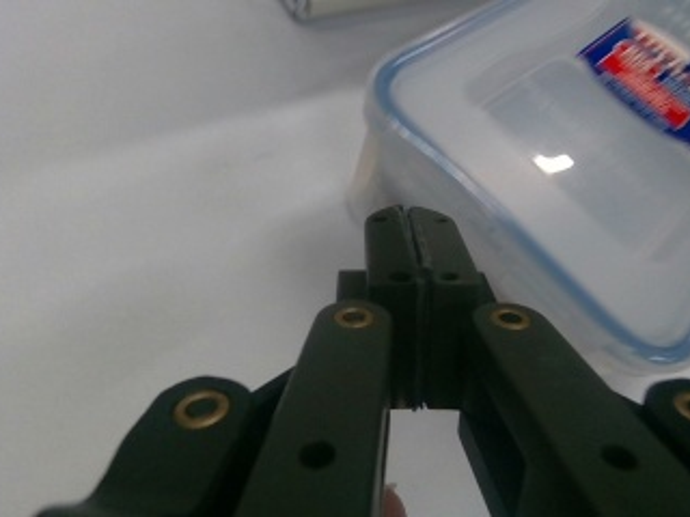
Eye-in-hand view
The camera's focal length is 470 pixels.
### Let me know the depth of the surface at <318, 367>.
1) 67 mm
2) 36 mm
1)

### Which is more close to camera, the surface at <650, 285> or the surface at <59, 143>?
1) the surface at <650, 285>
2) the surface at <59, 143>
1)

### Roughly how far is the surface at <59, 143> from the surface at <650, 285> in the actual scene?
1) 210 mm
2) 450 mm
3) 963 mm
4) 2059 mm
1)

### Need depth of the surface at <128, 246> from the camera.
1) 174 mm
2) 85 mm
1)

